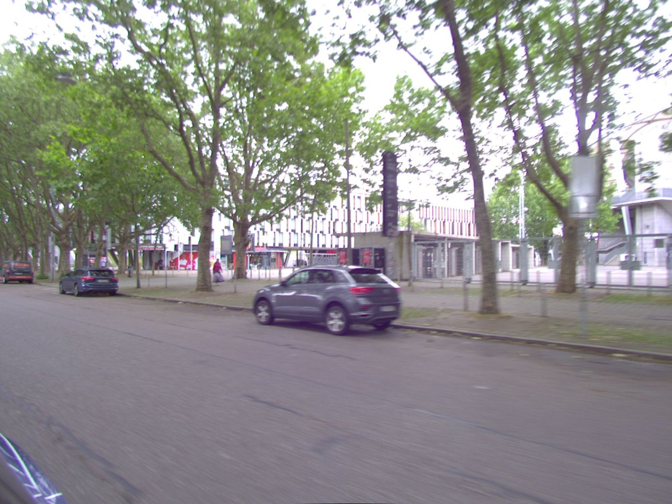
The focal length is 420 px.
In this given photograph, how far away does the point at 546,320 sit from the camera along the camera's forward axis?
10.2 m

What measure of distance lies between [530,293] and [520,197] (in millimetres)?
56285

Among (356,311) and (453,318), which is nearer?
(356,311)

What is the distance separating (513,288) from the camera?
19273 millimetres

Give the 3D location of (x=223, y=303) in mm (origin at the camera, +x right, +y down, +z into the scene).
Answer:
(-4461, 1964, 16801)

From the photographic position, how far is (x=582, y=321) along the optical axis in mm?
9809

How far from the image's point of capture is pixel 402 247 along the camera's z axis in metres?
27.9

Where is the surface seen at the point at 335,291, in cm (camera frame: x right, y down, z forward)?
(0, 83, 919)

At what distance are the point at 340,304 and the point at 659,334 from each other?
6428 millimetres

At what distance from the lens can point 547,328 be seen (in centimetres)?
910

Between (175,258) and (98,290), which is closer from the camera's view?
(98,290)

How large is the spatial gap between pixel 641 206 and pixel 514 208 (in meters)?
19.7

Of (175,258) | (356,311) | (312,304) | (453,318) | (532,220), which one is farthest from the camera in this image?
(175,258)

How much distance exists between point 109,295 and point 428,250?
20.8m

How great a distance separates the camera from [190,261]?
7648 cm

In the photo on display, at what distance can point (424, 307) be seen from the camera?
43.5 feet

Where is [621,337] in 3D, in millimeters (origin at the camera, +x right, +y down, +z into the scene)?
(5514, 1609, 7892)

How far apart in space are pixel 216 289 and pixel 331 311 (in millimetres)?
15843

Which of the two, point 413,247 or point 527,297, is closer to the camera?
point 527,297

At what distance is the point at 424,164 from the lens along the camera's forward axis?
22.7 m

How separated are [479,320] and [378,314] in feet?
9.38

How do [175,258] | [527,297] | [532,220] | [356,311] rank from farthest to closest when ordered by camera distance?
1. [175,258]
2. [532,220]
3. [527,297]
4. [356,311]

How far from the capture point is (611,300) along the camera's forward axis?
13705 mm
